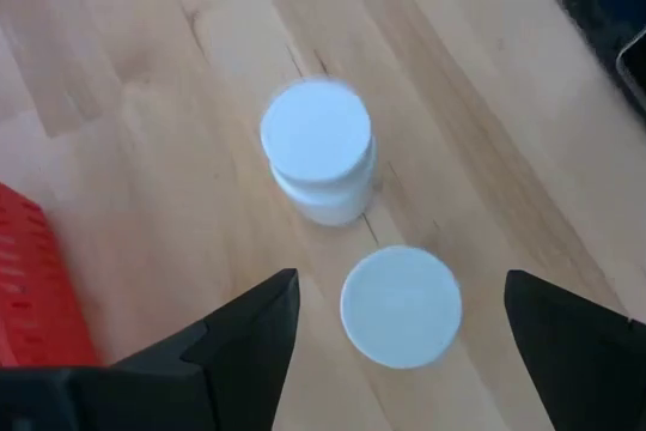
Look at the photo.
**Question:** After a vertical flip (top swapped with bottom), which half of the image would the part of the small red slotted plastic basket at (35,327) be in, right or left?
Options: right | left
**Answer:** left

**Question:** If this photo were printed across a two-page spread, which page would the small red slotted plastic basket at (35,327) be on, left or right?
Options: right | left
**Answer:** left

